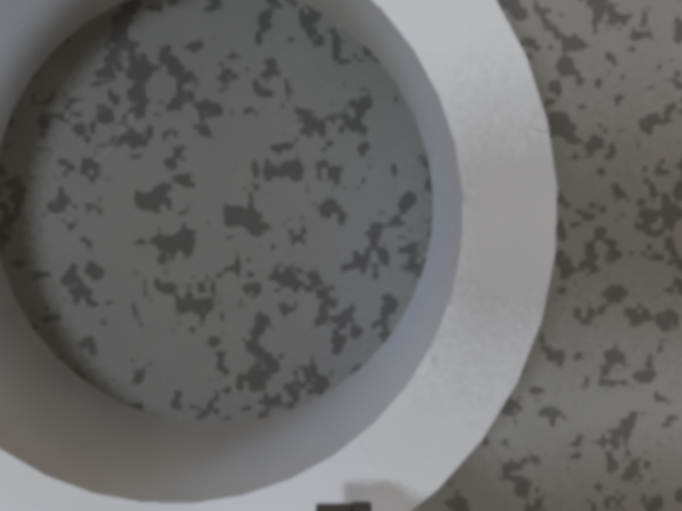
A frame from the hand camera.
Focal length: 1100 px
how far away is the surface at (471,39) from the camera in this shot
(A) 141 mm
(B) 47 mm
(C) 81 mm
(A) 141 mm
Judging from the image, how far is the surface at (471,39) from the surface at (484,297)?
(A) 21 mm
(B) 13 mm
(C) 33 mm
(C) 33 mm
Check whether the distance from the camera to the surface at (484,297) exceeds 300 mm.
(A) Yes
(B) No
(B) No
In this picture, how far from the camera is the surface at (297,351)?
(A) 394 mm
(B) 192 mm
(C) 809 mm
(D) 94 mm
(B) 192 mm
Which of the surface at (424,445) or the surface at (402,335) is the shorter distance from the camera?
(A) the surface at (402,335)
(B) the surface at (424,445)
(B) the surface at (424,445)
What is the distance between the surface at (424,445) and the surface at (402,335), measured point to point?
(A) 24 mm
(B) 35 mm
(B) 35 mm
